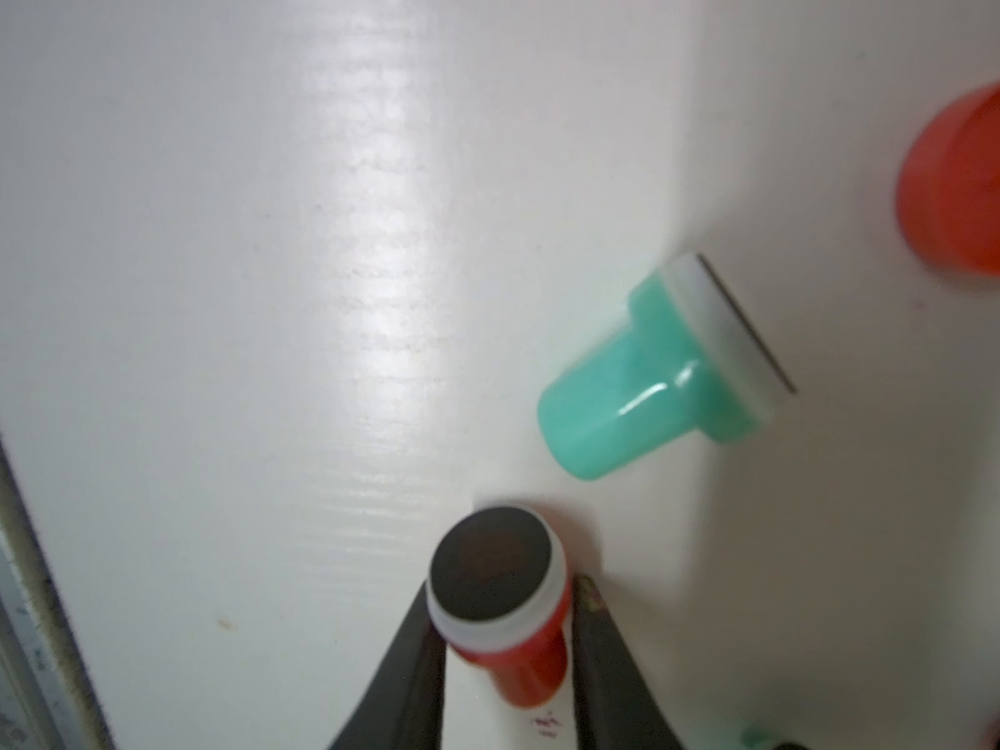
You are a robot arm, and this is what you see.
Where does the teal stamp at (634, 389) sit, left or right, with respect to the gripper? To center on the teal stamp at (634, 389), the arm must translate right.
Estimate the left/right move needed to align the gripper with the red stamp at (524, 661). With respect to the gripper tips, the lateral displacement of the red stamp at (524, 661) is 0.2 centimetres right.
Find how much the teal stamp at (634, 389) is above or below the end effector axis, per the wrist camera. The up/down offset of the teal stamp at (634, 389) from the tool axis, in the gripper's frame, is 5.8 centimetres up.
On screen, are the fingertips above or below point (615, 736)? The fingertips appear above point (615, 736) in the image.
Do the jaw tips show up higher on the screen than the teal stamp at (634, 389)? No.
